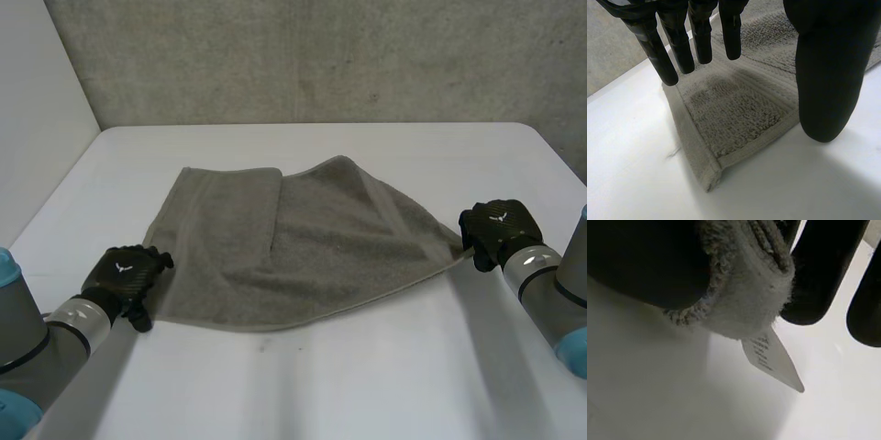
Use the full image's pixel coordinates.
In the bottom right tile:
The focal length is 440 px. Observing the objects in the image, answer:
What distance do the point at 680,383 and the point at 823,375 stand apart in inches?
4.43

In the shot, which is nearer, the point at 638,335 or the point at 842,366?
the point at 638,335

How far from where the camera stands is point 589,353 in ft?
0.56

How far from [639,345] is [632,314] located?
19mm

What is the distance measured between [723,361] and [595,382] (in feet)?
0.24

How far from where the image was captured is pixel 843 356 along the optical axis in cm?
30.8

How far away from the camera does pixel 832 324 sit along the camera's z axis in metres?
0.34

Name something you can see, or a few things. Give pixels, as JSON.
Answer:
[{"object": "label", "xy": [776, 362]}]

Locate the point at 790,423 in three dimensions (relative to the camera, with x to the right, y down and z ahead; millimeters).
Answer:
(28, 46, 217)

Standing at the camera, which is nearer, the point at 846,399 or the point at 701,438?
the point at 701,438

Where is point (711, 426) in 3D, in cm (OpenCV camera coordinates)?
(-0.9, 4.0, 18.3)

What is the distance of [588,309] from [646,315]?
1.13 inches

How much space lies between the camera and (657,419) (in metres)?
0.17

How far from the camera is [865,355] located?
0.33 metres

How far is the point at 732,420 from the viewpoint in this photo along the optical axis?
194 millimetres

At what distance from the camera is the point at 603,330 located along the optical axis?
0.604 feet

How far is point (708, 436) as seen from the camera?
0.18m
